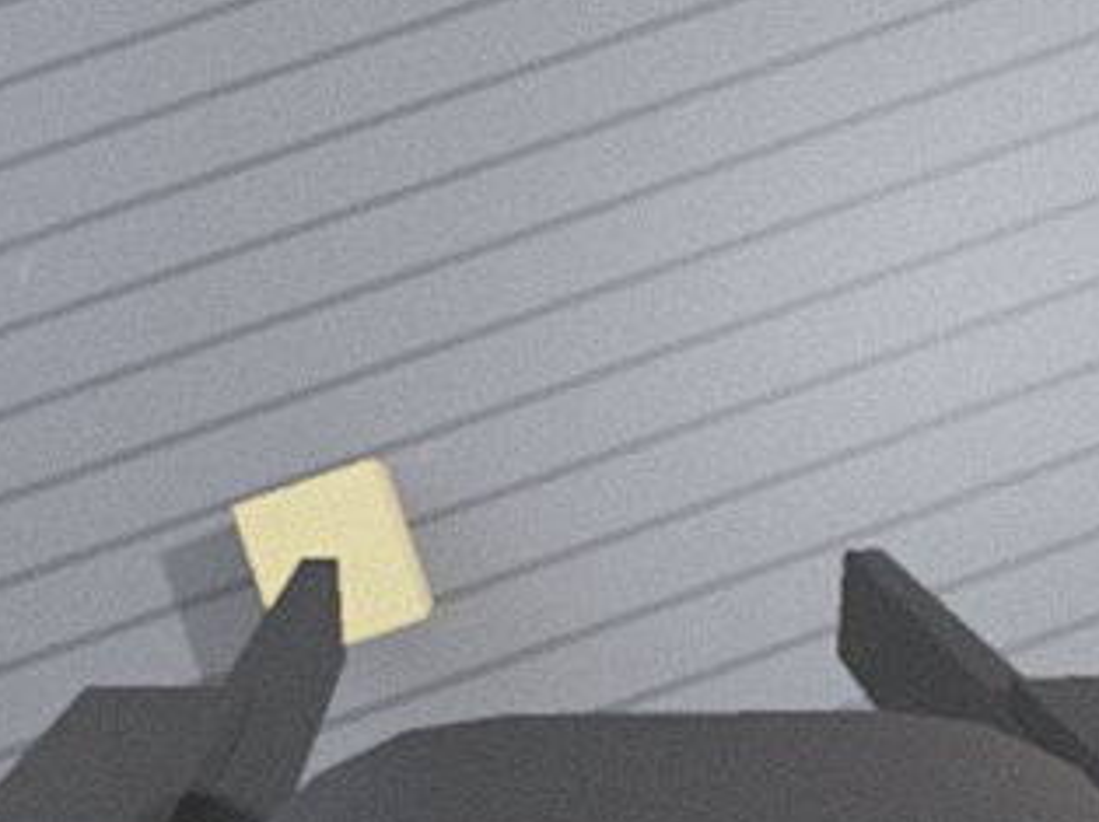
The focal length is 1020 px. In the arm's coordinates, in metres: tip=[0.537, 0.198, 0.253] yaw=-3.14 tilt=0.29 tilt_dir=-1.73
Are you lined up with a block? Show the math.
Block: at (344, 529)
Where the gripper would land: (526, 559)
Gap right in the picture ~ -0.051 m
Gap up in the picture ~ 0.011 m
Picture right, in the arm's axes = (cos(yaw), sin(yaw)) = (cos(-3.14), sin(-3.14)) = (-1.000, -0.002)
Picture up, in the arm's axes = (-sin(yaw), cos(yaw)) = (0.002, -1.000)
Move = gap right * picture right + gap up * picture up = -0.051 * (-1.000, -0.002) + 0.011 * (0.002, -1.000) = (0.051, -0.011) m
Goal = tip + move = (0.537, 0.198) + (0.051, -0.011) = (0.588, 0.187) m
Distance to move = sqrt(0.051**2 + (-0.011)**2) = 0.052 m
Lined up (within 0.02 m)? 0.052 >= 0.02, so no
